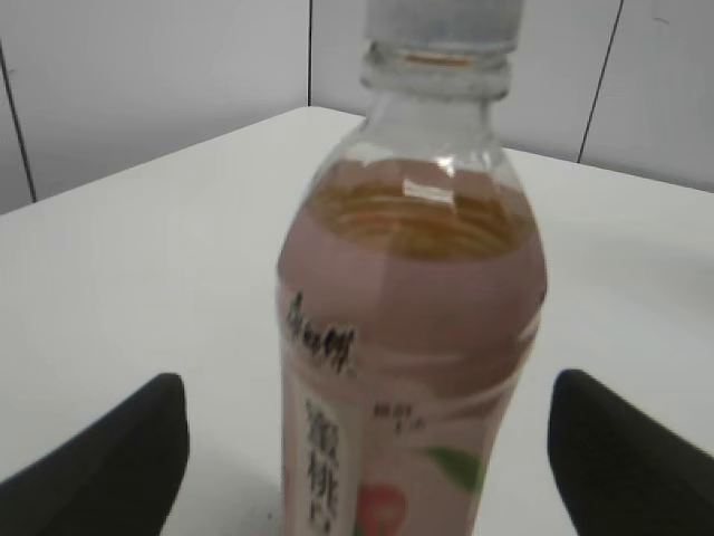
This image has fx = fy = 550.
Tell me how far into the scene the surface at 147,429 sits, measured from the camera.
about 92 mm
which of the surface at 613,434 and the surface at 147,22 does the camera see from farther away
the surface at 147,22
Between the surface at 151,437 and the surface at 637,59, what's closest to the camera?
the surface at 151,437
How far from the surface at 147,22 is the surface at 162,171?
about 187 mm
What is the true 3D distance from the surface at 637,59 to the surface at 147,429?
about 633 mm
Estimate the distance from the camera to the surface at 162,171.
about 535 mm
